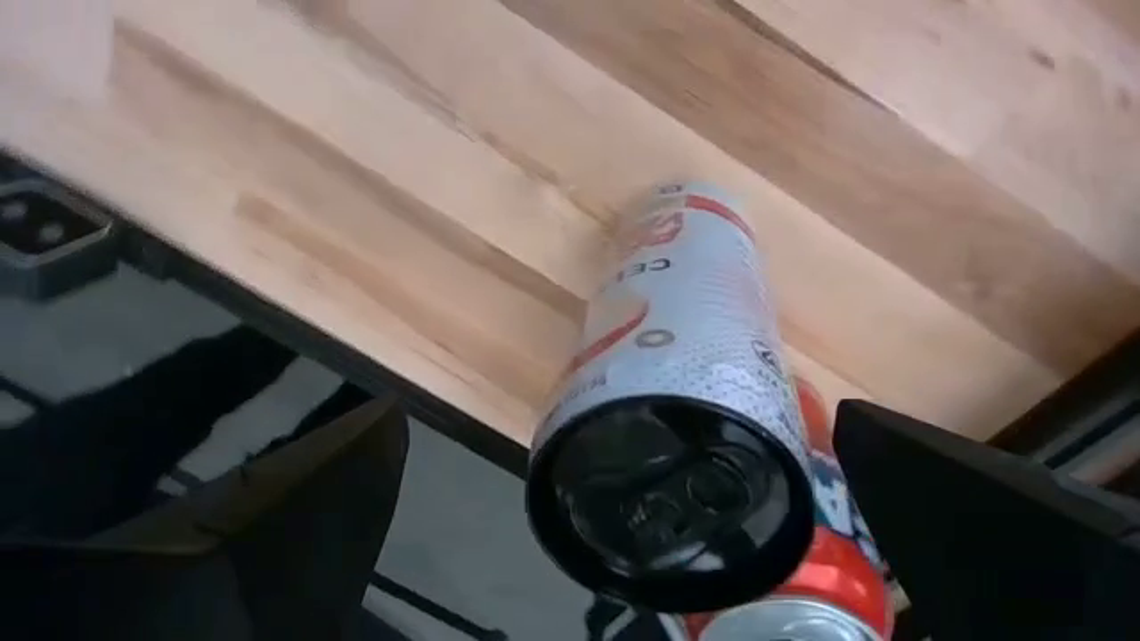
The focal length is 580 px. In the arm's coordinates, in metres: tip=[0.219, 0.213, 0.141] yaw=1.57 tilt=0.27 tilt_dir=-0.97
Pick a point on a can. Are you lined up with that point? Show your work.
Can: at (670, 481)
Where the gripper would land: (636, 418)
Gap right in the image ≈ 0.008 m
Gap up in the image ≈ -0.008 m
Image right, in the arm's axes = (cos(yaw), sin(yaw)) = (cos(1.57), sin(1.57)) = (0.001, 1.000)
Image up, in the arm's axes = (-sin(yaw), cos(yaw)) = (-1.000, 0.001)
Move = gap right × image right + gap up × image up = 0.008 × (0.001, 1.000) + (-0.008) × (-1.000, 0.001) = (0.008, 0.008) m
Target = tip + move = (0.219, 0.213) + (0.008, 0.008) = (0.227, 0.221) m
Distance to move = √(0.008² + 0.008²) = 0.011 m
Lined up (within 0.02 m)? 0.011 < 0.02, so yes
